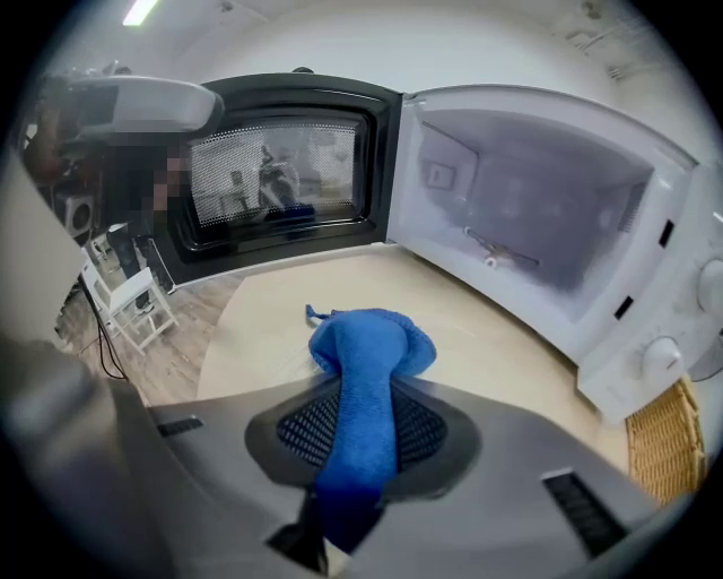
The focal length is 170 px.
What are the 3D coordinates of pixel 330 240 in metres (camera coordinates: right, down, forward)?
(-0.053, -0.078, 0.259)

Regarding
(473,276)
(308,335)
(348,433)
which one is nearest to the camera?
(348,433)

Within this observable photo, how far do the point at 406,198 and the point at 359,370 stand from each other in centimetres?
25.9

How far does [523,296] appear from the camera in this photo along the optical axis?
15.8 centimetres

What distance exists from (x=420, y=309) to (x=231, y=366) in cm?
20.5

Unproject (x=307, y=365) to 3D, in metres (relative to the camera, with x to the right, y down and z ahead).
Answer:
(-0.048, 0.064, 0.133)

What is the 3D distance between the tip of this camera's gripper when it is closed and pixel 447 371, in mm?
89

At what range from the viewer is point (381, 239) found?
293 millimetres

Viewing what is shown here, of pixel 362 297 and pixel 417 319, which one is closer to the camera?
pixel 417 319

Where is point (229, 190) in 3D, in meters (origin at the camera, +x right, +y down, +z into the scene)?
(-0.171, -0.126, 0.166)

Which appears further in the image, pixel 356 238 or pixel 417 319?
pixel 356 238

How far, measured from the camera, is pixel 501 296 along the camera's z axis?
18.2cm

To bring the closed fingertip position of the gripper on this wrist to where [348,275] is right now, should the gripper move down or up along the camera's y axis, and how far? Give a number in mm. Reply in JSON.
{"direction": "up", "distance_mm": 74}

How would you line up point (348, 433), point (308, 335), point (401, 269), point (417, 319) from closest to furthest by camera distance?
point (348, 433) → point (308, 335) → point (417, 319) → point (401, 269)

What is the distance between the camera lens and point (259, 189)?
18.3 centimetres

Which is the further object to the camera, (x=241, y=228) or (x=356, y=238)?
(x=356, y=238)

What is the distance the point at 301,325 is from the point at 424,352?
0.395 feet

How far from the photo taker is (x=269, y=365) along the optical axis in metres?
0.129

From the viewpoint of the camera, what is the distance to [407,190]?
245mm

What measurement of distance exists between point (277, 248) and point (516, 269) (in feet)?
1.235

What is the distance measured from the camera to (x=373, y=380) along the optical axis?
0.097 m

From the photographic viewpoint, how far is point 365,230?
0.271m

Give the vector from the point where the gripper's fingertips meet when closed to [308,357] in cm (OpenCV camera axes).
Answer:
(-4.1, 0.6, 3.3)

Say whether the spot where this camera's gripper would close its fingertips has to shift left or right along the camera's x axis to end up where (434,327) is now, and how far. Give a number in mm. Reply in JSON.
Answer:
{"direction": "right", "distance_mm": 83}

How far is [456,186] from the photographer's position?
0.347m

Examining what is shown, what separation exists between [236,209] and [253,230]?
0.036 m

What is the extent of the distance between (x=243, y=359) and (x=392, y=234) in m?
0.280
